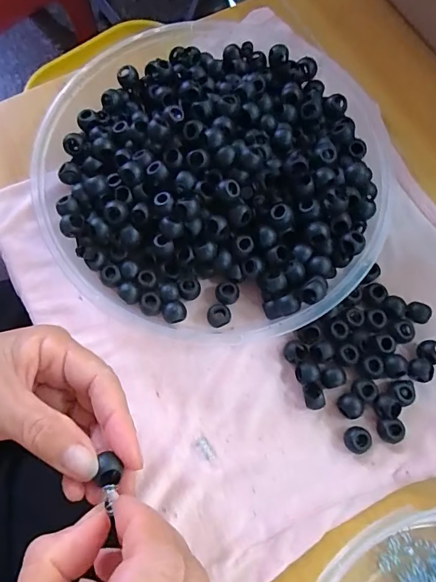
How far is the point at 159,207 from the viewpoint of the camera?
273 millimetres

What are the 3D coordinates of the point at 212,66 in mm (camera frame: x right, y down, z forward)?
(-5, -164, 307)

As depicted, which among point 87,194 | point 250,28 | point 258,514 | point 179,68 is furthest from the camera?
point 250,28

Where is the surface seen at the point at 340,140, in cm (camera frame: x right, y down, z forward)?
(8.3, -10.3, 29.3)

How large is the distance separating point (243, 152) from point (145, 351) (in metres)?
0.143

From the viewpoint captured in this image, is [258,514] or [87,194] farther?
[87,194]

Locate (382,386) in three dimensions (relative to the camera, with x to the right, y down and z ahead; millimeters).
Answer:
(105, 62, 279)

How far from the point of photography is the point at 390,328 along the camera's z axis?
0.282m

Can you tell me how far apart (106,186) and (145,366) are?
12.2cm

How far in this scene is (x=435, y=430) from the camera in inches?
10.59

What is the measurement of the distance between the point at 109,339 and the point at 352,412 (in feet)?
0.532

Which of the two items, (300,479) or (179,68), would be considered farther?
(179,68)

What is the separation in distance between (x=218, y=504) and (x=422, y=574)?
120mm

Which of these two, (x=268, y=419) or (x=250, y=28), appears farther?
(x=250, y=28)

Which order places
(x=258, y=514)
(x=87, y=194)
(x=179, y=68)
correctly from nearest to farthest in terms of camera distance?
(x=258, y=514) → (x=87, y=194) → (x=179, y=68)

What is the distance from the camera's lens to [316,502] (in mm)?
256

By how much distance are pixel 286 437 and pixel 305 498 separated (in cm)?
3.6

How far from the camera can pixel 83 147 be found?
0.293 m

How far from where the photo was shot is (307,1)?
1.249 feet

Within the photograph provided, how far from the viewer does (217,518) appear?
250mm

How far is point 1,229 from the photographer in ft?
0.979

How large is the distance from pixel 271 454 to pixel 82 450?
0.122 m

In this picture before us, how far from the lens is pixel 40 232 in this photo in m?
0.298
